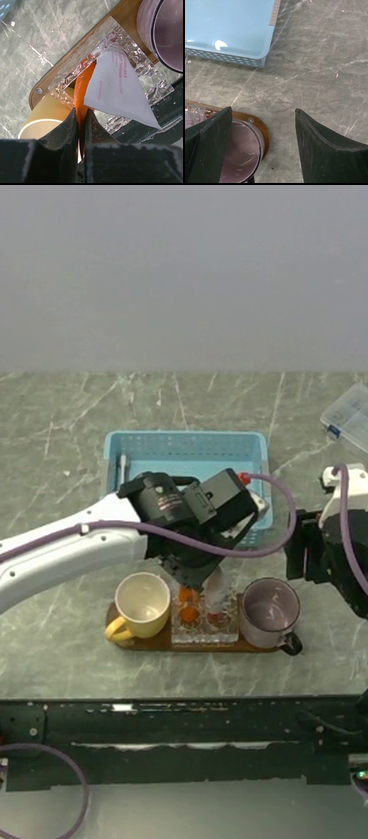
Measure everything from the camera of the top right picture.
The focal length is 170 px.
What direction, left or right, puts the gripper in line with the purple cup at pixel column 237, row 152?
left
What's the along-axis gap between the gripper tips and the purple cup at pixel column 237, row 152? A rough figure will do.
about 3cm
